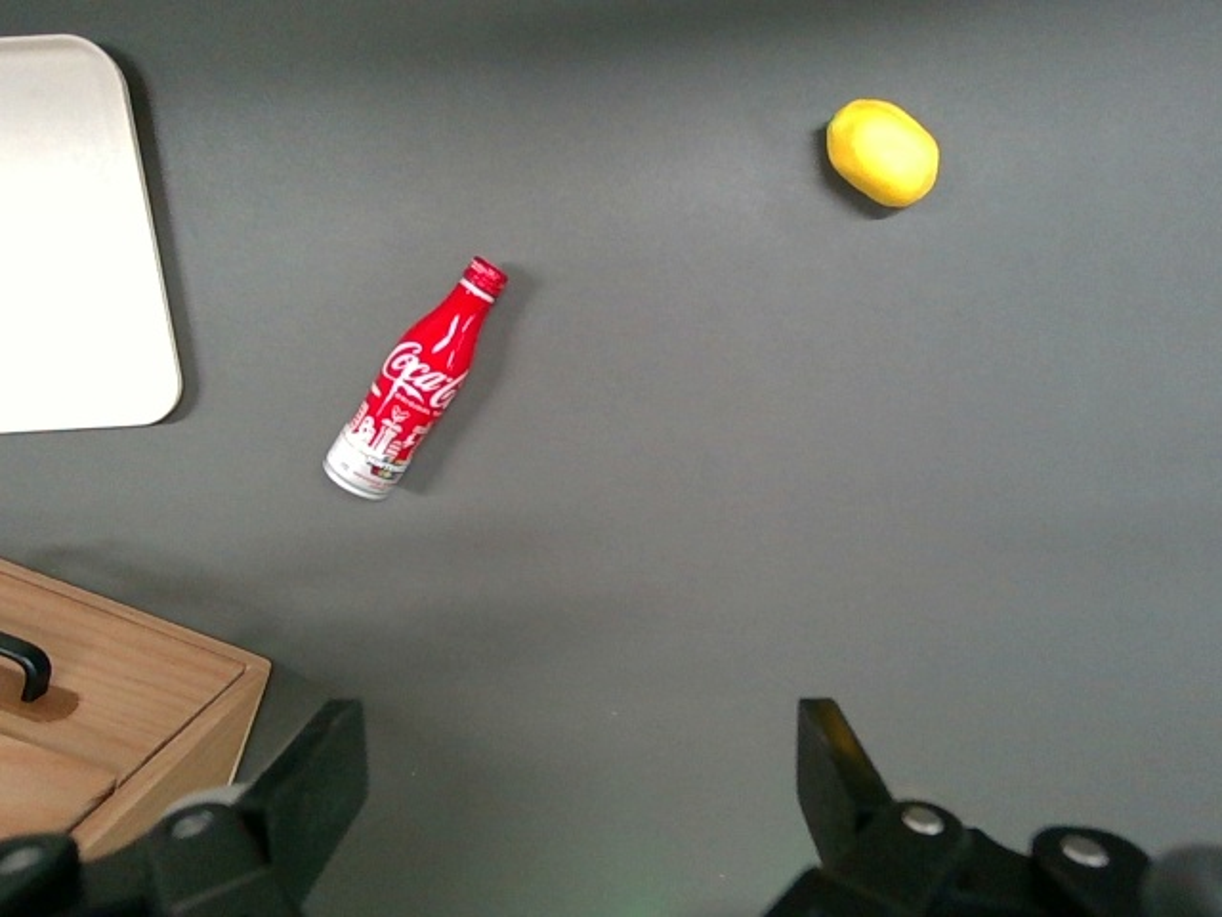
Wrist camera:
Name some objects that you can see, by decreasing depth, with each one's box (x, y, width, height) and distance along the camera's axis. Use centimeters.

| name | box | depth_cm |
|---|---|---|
| white tray | [0, 36, 181, 398] | 54.6 |
| red coca-cola bottle | [325, 258, 183, 243] | 50.9 |
| wooden drawer box | [0, 560, 269, 298] | 50.3 |
| yellow lemon | [827, 99, 112, 109] | 48.2 |

